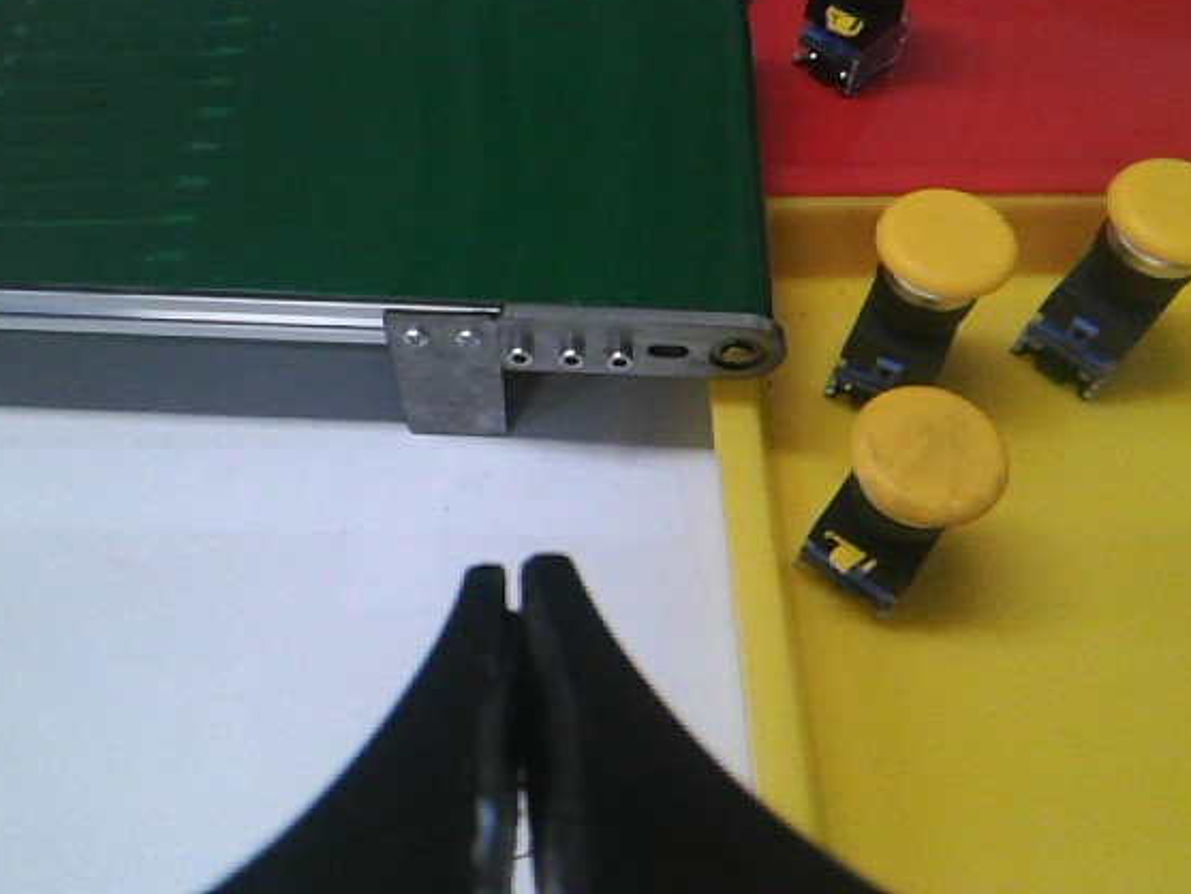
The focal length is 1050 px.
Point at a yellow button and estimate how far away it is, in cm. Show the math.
Position in the image: (929, 456)
Opposite edges: (852, 456), (1006, 456)
Size in the image = 1006 - 852 = 154 px
Real size ≈ 3.7 cm
Depth = focal length · real size / size in the image = 1050 · 3.7 / 154 = 25.2 cm
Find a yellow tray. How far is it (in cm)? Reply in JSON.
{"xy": [999, 734], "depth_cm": 29.9}
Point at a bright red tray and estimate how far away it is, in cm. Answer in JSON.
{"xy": [1053, 69], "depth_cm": 43.9}
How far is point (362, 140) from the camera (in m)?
0.335
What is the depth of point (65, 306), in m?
0.307
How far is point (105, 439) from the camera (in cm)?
36.1
